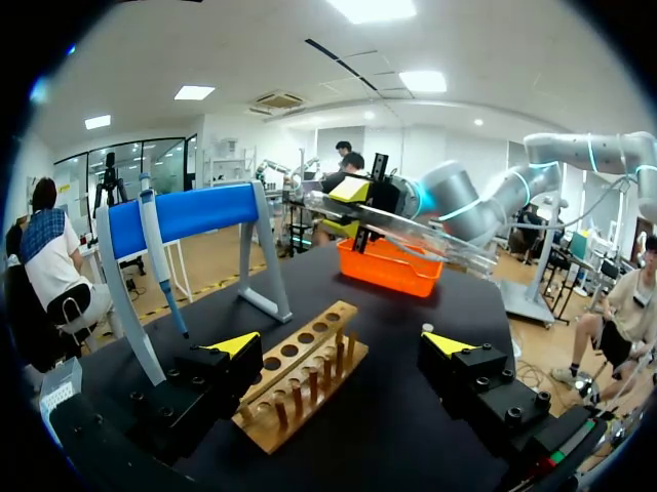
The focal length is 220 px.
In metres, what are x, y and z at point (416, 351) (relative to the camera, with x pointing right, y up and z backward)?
(0.141, -0.174, -0.358)

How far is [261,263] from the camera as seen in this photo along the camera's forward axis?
2.512 metres

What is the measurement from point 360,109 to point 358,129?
1.596 meters

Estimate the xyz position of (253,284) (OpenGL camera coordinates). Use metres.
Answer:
(-0.232, -0.075, -0.551)

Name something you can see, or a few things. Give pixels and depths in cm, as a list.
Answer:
- rack (298, 374): 28.5 cm

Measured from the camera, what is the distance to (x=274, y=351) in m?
0.239

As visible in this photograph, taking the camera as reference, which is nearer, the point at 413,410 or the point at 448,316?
the point at 413,410

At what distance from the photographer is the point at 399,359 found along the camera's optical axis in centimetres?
34.1

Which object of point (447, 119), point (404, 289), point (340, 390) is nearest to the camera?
point (340, 390)

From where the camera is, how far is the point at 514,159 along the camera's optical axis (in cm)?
338.7

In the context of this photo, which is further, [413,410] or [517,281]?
[517,281]

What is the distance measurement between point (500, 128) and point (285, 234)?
178.20 inches

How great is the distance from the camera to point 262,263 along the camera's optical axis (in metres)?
2.514

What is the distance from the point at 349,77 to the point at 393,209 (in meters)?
3.330

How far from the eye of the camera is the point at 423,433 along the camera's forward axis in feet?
0.660

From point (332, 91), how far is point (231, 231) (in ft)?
10.409

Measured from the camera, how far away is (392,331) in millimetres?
411

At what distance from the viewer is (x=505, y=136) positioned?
3162mm
